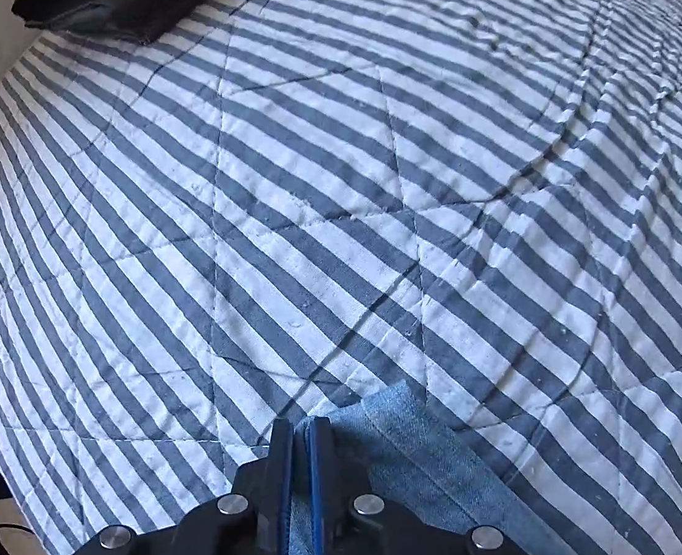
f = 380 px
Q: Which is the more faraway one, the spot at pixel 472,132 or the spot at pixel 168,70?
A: the spot at pixel 168,70
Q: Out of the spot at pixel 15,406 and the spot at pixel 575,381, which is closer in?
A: the spot at pixel 575,381
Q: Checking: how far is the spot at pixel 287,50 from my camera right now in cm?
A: 23.2 centimetres
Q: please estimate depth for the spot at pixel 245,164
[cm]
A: 20.8 centimetres
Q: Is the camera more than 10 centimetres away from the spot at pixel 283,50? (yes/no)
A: yes
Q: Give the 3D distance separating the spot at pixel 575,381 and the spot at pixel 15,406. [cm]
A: 34.6 centimetres
